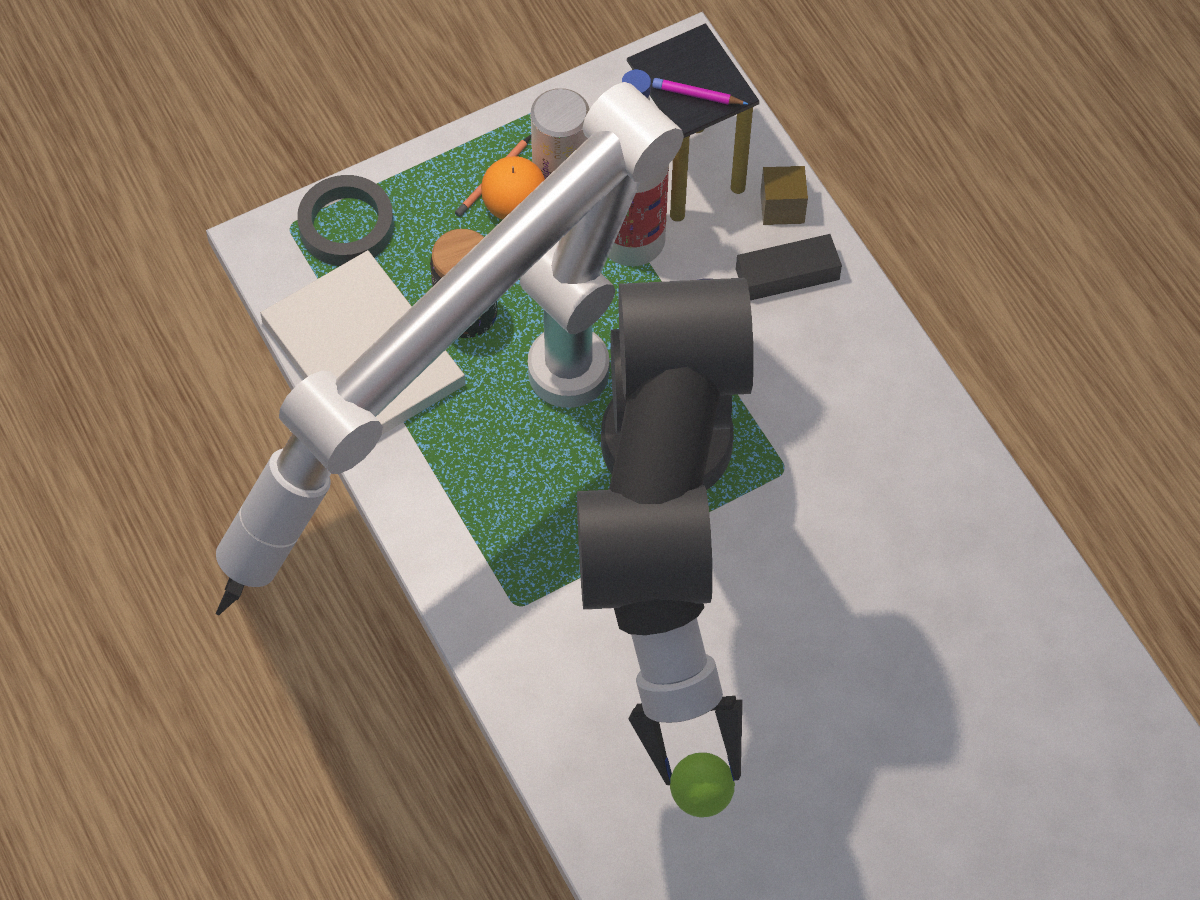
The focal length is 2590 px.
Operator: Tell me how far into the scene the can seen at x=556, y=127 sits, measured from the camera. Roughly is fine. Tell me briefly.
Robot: The can seen at x=556, y=127 appears at a camera distance of 2.9 meters.
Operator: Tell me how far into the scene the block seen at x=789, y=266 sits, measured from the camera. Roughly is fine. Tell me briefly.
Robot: The block seen at x=789, y=266 appears at a camera distance of 2.9 meters.
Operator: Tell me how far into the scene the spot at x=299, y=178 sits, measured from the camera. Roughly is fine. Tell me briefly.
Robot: The spot at x=299, y=178 appears at a camera distance of 4.0 meters.
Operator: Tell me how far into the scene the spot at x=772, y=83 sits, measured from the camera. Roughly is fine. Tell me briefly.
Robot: The spot at x=772, y=83 appears at a camera distance of 4.0 meters.
